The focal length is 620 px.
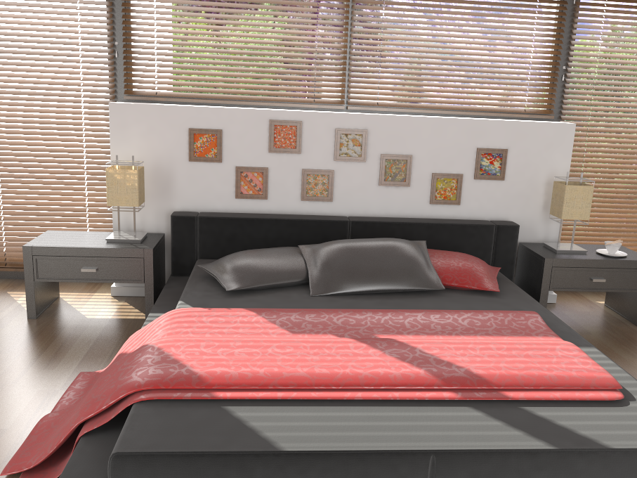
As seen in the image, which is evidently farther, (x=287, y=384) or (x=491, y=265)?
(x=491, y=265)

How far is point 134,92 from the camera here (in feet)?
13.1

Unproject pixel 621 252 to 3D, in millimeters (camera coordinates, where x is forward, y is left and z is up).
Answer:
(3879, -1900, -82)

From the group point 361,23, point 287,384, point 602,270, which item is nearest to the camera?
point 287,384

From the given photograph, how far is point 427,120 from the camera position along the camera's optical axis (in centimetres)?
388

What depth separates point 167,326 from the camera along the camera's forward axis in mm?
2623

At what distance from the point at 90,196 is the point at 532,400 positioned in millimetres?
3080

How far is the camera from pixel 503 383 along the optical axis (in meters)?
2.18

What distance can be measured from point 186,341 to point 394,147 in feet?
6.71

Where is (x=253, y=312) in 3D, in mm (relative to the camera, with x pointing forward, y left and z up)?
(2786, 292, -328)

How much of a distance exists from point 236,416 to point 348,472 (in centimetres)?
40

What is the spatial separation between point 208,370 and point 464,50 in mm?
2941

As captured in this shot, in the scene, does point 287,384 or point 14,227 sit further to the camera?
point 14,227

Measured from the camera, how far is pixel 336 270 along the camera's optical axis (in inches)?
127

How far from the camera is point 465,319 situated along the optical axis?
2808mm

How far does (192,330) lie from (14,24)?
8.17ft

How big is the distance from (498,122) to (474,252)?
0.83m

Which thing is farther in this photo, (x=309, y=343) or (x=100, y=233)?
(x=100, y=233)

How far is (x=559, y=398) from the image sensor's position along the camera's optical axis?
213 centimetres

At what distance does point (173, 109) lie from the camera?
3754mm

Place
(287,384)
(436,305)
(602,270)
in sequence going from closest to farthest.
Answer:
(287,384) < (436,305) < (602,270)

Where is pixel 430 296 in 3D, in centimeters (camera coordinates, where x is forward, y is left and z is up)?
(324, -58, -30)

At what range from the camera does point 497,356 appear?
7.80 feet
